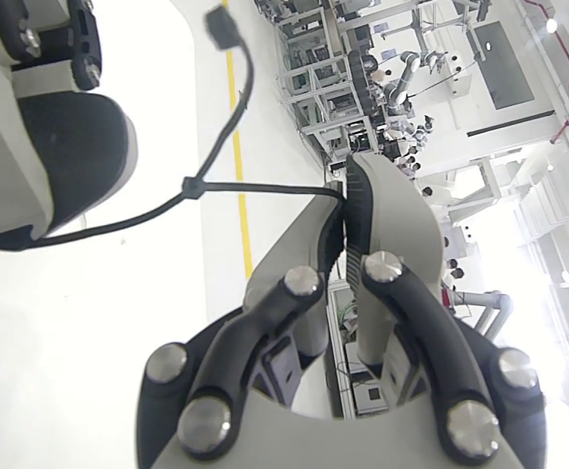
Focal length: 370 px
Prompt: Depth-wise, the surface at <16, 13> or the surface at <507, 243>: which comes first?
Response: The surface at <16, 13>.

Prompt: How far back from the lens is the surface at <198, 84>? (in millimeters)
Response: 2236 millimeters.

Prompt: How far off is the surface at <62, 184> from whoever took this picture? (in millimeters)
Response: 101 millimeters.

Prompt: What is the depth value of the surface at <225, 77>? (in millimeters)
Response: 2632 millimeters.

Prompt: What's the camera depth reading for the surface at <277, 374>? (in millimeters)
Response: 84 millimeters.

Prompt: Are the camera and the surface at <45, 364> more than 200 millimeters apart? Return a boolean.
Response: True

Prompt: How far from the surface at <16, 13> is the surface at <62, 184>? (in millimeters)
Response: 43 millimeters.

